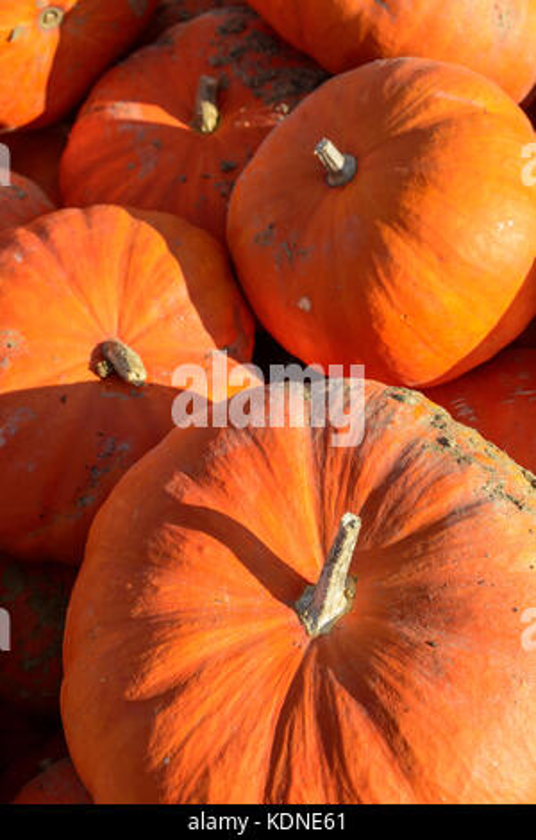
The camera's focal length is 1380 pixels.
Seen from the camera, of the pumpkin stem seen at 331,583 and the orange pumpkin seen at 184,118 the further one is the orange pumpkin.
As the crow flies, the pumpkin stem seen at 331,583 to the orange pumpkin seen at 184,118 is 57.9 centimetres.
